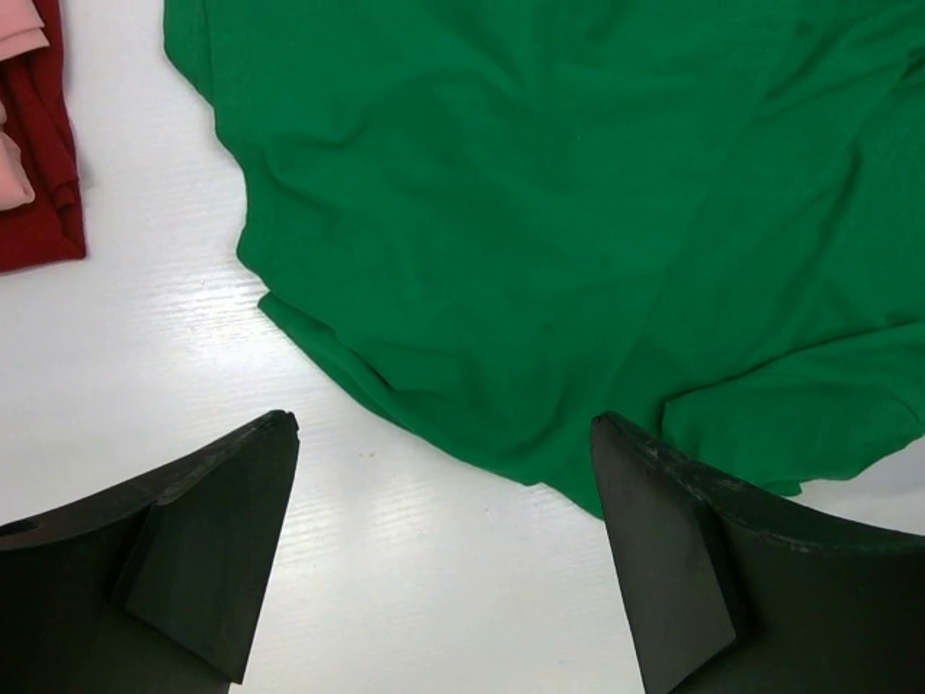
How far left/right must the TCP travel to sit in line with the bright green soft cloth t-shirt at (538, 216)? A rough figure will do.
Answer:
right: 51mm
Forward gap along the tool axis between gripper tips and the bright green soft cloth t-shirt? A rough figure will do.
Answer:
203mm
